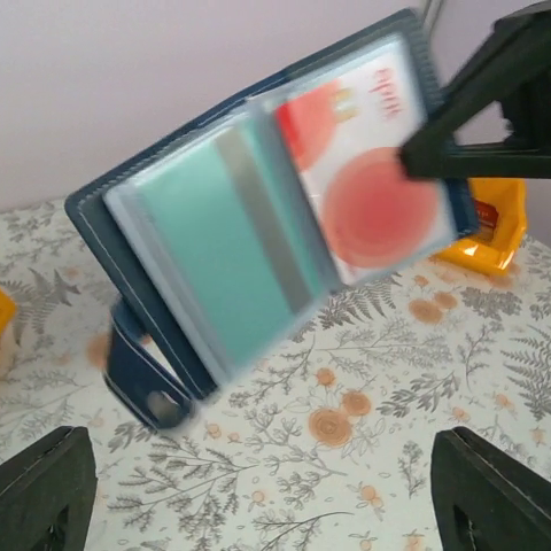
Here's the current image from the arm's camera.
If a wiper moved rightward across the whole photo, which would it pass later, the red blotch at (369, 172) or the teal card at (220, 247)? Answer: the red blotch
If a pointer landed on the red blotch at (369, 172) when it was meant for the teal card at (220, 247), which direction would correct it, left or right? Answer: left
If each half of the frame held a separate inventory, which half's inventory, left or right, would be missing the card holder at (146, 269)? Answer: right
